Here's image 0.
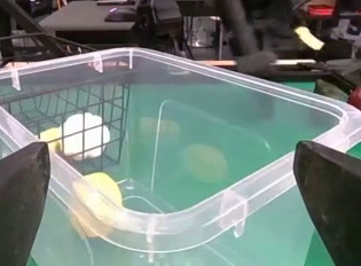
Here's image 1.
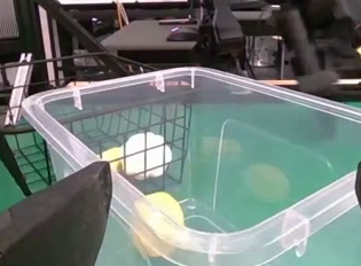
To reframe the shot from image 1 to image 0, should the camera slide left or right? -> right
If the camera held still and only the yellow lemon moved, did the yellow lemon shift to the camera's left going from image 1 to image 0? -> yes
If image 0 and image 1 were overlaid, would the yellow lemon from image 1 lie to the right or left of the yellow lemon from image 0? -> right
